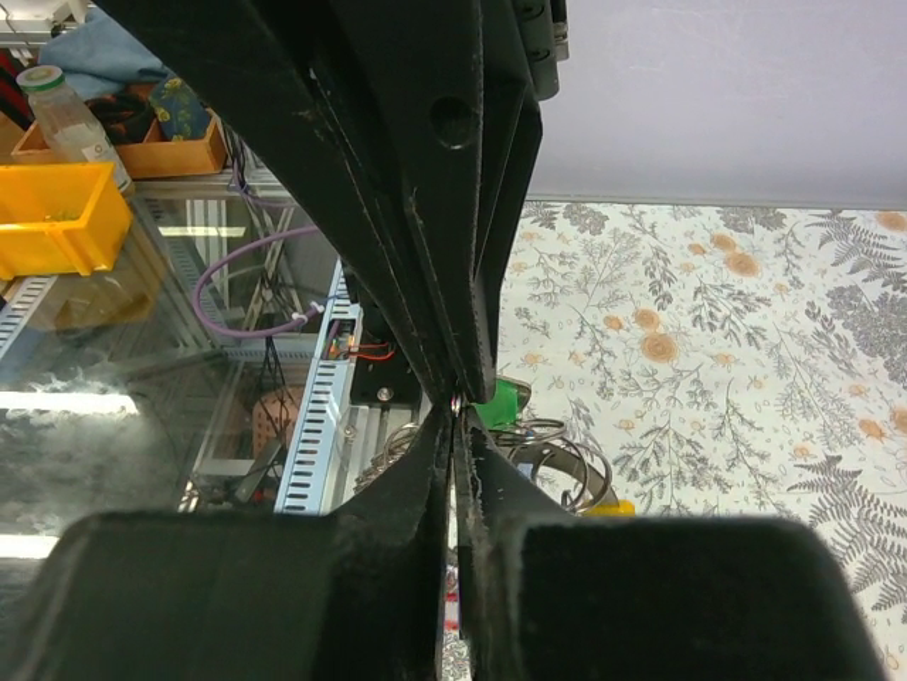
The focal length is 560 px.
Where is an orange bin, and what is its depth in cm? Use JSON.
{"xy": [71, 195], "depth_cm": 67.9}
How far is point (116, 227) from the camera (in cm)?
67.3
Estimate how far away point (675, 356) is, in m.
0.583
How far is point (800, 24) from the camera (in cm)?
62.2
